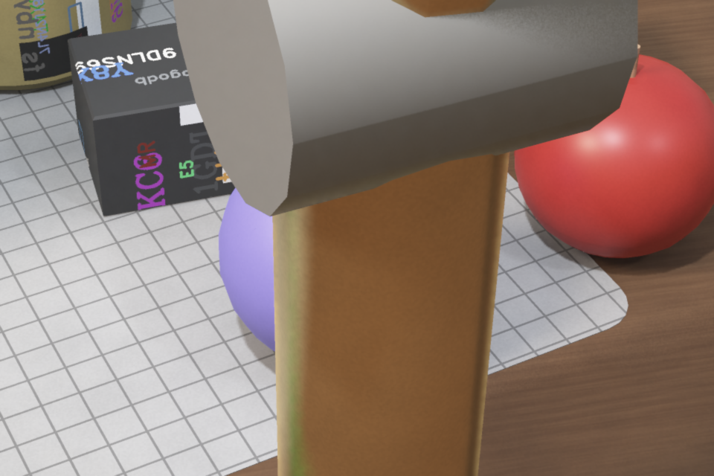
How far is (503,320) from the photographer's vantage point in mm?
473

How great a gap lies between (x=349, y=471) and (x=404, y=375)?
2.8 cm

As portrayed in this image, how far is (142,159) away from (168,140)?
10 mm

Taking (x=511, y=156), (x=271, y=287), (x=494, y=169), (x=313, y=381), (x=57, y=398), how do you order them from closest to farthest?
(x=494, y=169) < (x=313, y=381) < (x=271, y=287) < (x=57, y=398) < (x=511, y=156)

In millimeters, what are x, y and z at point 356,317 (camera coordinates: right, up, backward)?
(0, -14, -277)

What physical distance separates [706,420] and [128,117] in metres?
0.192

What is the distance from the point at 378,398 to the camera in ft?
0.946

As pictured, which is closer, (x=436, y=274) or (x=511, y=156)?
(x=436, y=274)

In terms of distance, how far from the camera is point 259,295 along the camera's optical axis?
421mm

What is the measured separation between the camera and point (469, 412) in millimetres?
303

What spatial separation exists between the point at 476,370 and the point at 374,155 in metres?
0.070

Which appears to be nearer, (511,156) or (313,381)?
(313,381)

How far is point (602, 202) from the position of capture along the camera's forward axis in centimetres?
46.1

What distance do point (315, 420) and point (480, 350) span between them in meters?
0.033

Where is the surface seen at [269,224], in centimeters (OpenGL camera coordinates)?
(-2.3, 0.4, -41.7)

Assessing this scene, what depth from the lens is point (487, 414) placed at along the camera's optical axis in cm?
44.4

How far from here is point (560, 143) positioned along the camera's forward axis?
463 millimetres

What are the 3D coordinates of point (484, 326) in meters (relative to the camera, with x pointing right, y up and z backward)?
(0.023, -0.016, -0.293)

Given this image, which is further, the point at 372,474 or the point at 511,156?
the point at 511,156

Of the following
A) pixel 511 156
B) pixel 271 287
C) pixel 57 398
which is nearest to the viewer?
pixel 271 287

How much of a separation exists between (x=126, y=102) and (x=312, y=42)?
268mm

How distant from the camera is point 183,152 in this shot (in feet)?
1.636

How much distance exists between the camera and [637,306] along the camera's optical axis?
479mm
